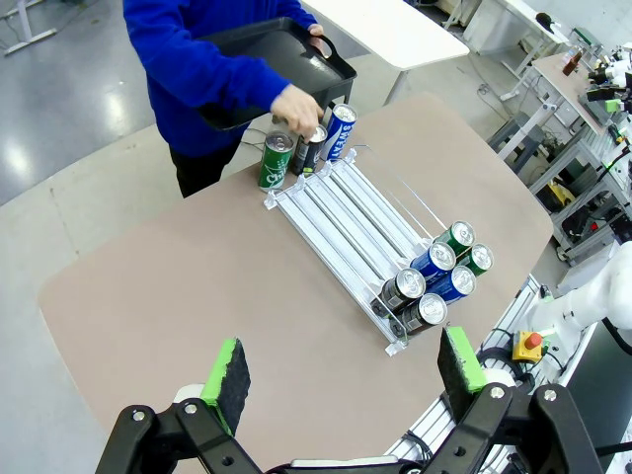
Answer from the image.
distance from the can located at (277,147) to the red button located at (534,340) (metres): 0.77
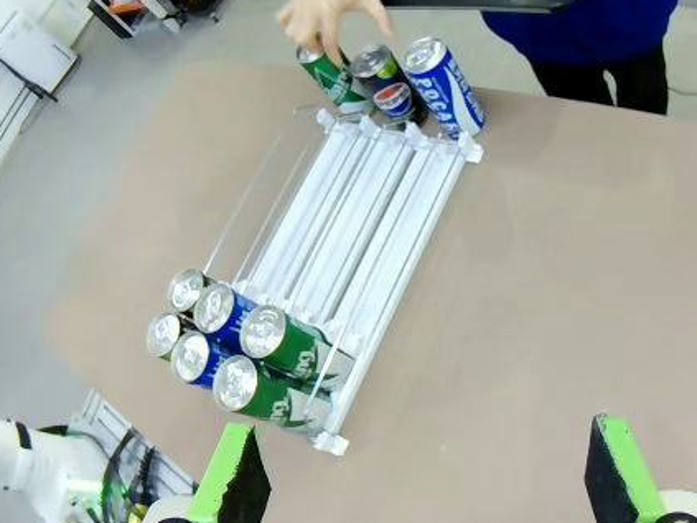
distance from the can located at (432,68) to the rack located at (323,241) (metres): 0.25
